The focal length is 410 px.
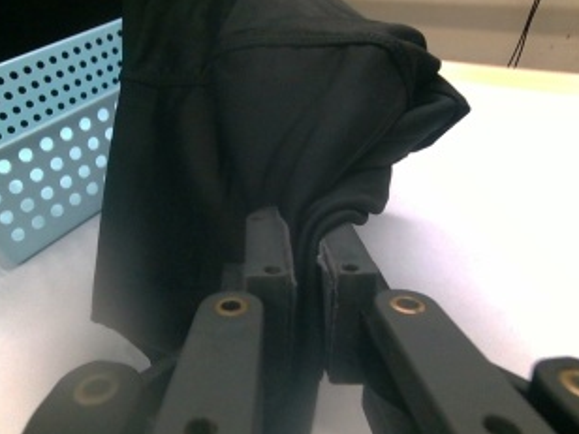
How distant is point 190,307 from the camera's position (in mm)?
161

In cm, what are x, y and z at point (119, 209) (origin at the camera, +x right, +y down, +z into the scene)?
(-7.2, -0.3, 16.8)

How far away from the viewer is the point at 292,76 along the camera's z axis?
132 millimetres

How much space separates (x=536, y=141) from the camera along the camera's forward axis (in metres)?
0.321

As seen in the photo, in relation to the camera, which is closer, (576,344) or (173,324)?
(173,324)

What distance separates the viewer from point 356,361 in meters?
0.083

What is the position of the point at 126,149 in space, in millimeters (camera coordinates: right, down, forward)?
(-70, -29, 170)

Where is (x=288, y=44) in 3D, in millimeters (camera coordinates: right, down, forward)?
(-1, -56, 134)

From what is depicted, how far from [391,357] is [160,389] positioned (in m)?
0.036

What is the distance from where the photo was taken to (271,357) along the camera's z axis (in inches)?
3.19

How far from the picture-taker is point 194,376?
5.5 cm

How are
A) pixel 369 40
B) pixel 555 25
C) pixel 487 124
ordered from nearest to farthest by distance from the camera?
pixel 369 40 < pixel 487 124 < pixel 555 25

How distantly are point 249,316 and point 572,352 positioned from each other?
189 millimetres

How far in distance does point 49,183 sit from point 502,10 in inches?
55.91

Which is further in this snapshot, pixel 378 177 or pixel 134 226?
pixel 134 226

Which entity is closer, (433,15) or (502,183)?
(502,183)

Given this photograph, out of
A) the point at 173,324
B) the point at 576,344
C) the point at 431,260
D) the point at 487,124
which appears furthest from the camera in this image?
the point at 487,124

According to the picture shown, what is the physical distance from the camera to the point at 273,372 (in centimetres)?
8.2

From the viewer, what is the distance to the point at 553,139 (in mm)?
320

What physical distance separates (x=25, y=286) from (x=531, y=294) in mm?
302

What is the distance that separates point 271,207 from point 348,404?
4.33 inches

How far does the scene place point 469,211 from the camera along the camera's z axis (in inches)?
10.67

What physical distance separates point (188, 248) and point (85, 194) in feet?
0.572
